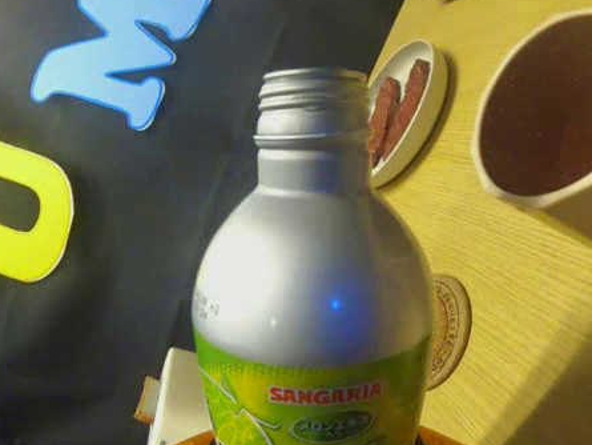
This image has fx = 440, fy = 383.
How much farther from the viewer is the small white plate near (x=422, y=131) than the bottle near (x=311, y=300)? -> Looks like 35 cm.
Tell me the distance between the camera and pixel (x=147, y=19). -> It's about 72 cm away.
Work out how far the small white plate near (x=422, y=131) is from the round coaster near (x=451, y=327). -> Just about 24 cm.
What distance is there between the bottle near (x=311, y=300) and pixel (x=498, y=235)? -> approx 25 cm
Measure the straight-line distance from pixel (x=147, y=19) to pixel (x=467, y=325). -> roughly 80 cm
